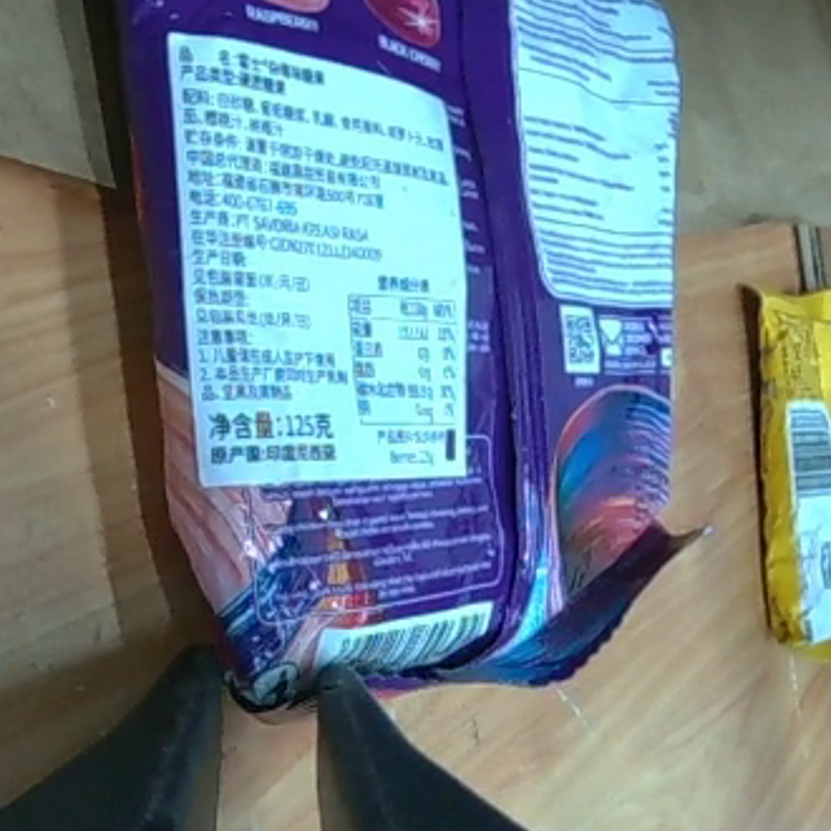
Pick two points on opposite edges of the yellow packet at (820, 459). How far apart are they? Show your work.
True size ~ 12.9 cm
Endpoints: (812, 293), (830, 660)
Size in the image = sqrt((830 - 812)**2 + (660 - 293)**2) = 367 px
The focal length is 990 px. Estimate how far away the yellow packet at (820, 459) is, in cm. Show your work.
Depth = focal length * true size / size in the image = 990 * 12.9 / 367 = 34.8 cm
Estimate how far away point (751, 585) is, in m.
0.32
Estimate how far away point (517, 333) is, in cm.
16.3
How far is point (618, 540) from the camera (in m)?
0.18
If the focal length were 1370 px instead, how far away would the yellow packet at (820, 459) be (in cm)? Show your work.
Depth = focal length * true size / size in the image = 1370 * 12.9 / 367 = 48.2 cm
